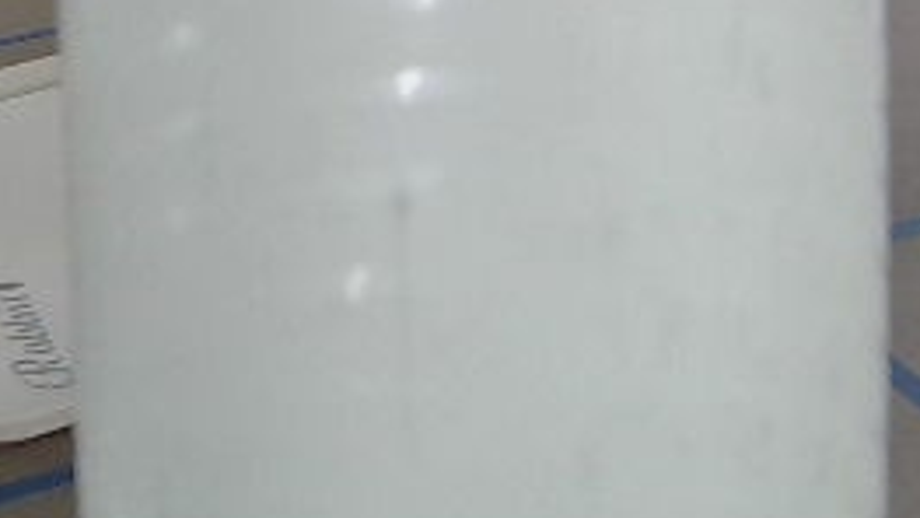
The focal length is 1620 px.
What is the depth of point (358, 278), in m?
0.14
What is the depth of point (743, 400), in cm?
14.4
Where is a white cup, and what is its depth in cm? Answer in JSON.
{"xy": [477, 15], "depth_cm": 14.2}
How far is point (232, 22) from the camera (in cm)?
14.9
